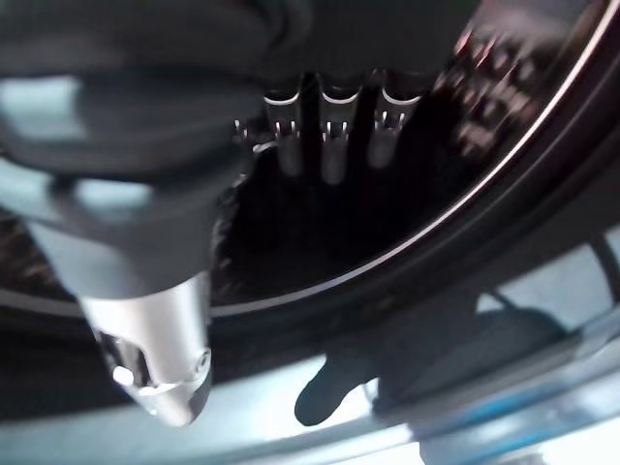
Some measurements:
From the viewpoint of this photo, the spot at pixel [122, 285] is 6 centimeters away.
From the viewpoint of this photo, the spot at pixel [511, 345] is 13 centimeters away.
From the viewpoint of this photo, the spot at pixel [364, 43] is 6 centimeters away.
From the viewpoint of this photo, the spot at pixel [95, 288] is 6 centimeters away.
